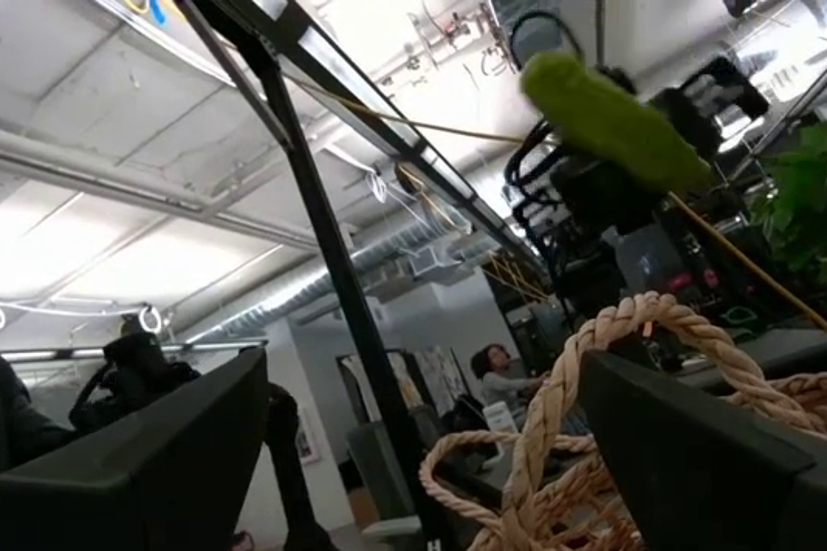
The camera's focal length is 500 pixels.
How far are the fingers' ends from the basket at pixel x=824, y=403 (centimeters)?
27.4
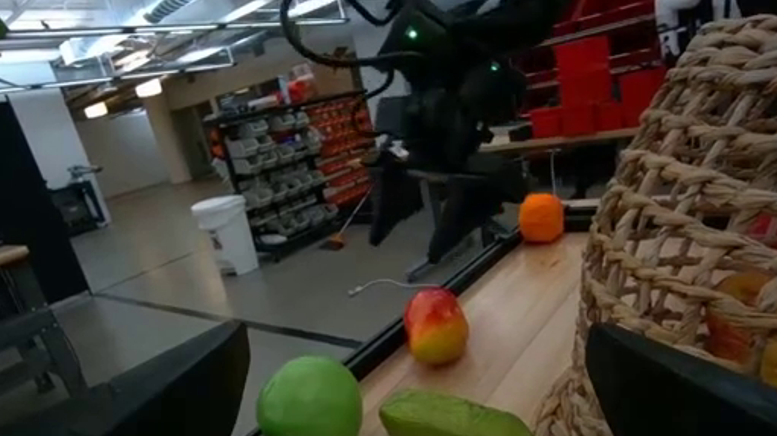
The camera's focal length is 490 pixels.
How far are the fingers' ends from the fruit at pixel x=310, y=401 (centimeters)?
27.6
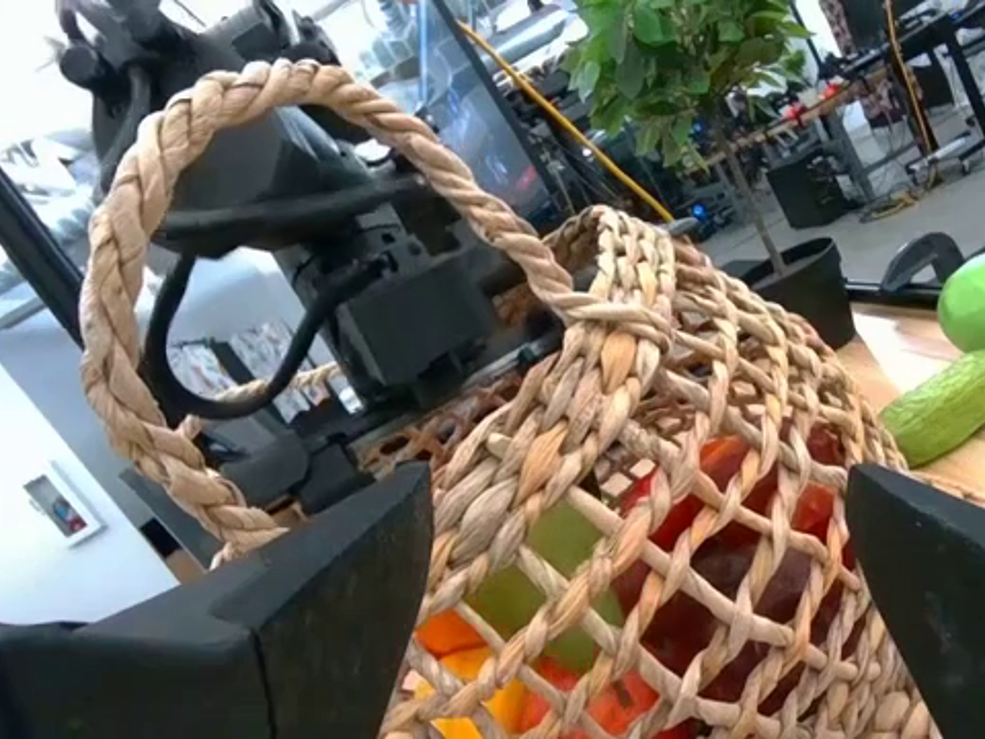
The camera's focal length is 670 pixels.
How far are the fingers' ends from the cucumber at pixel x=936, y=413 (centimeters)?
39.2
